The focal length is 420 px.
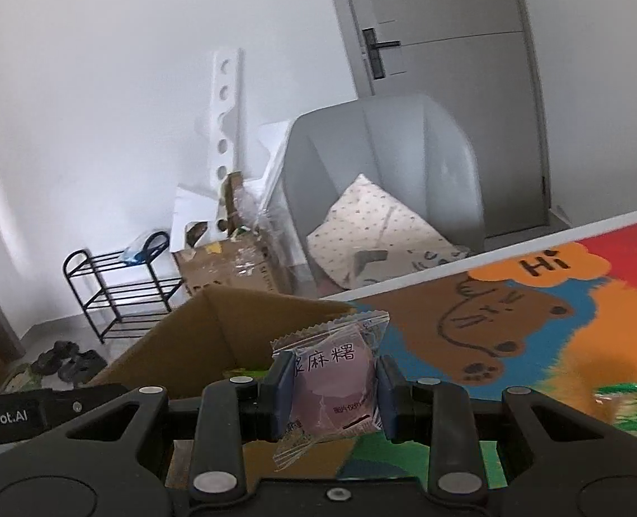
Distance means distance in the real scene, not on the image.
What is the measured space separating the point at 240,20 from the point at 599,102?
1480 millimetres

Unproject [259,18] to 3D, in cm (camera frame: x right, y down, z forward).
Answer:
(-26.0, -101.9, 156.6)

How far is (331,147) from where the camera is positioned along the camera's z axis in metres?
1.007

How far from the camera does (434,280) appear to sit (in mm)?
464

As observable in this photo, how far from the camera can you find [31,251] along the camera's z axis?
2037mm

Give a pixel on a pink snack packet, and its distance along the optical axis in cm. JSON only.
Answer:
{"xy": [330, 385], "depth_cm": 12.4}

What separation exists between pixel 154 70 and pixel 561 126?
182.9cm

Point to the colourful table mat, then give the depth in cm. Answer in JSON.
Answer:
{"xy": [635, 318], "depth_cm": 30.1}

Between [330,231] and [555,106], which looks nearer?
[330,231]

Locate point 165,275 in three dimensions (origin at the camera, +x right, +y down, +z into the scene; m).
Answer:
(-0.726, 0.081, 1.901)

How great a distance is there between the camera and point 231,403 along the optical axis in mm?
86

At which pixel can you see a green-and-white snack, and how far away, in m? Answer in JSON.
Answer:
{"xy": [635, 408], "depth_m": 0.205}

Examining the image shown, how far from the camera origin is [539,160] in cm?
180.1

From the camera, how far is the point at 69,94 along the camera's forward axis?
168.0 cm

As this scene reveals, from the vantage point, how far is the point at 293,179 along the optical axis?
0.971 meters

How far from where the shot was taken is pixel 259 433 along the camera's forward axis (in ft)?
0.309

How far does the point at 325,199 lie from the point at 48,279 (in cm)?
198.3

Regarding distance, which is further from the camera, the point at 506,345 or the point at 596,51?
the point at 596,51

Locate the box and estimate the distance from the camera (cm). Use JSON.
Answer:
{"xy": [215, 335], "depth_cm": 36.2}

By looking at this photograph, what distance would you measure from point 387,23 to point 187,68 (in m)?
0.890

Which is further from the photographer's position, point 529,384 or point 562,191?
point 562,191
